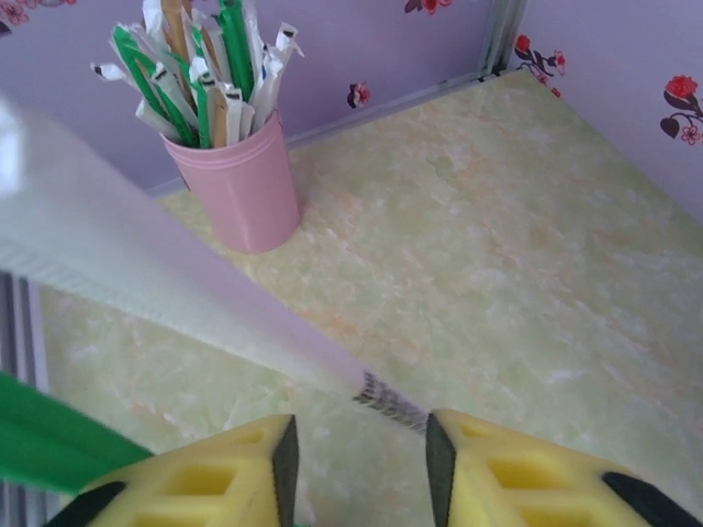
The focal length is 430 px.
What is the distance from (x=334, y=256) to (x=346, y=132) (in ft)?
0.65

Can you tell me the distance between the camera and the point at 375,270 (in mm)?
467

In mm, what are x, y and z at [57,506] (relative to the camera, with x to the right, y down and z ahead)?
(-252, 206, 359)

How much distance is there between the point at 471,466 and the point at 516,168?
20.67 inches

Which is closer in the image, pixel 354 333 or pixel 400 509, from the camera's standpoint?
pixel 400 509

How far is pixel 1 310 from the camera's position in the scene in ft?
1.50

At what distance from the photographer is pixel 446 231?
0.49 metres

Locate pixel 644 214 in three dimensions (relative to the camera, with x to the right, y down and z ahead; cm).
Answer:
(33.6, -5.8, 49.2)

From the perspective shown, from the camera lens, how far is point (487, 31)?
63.1cm

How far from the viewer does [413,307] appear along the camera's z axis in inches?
17.41

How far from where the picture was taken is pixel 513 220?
19.45 inches

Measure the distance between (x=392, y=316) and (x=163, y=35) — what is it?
316 millimetres

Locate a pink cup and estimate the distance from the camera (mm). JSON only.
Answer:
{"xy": [246, 186], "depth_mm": 392}

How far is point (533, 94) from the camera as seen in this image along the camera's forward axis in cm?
60.3

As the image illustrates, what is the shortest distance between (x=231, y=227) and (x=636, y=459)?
43.1cm

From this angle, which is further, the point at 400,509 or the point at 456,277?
the point at 456,277

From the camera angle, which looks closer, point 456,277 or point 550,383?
point 550,383

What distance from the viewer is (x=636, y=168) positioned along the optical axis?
0.53 m
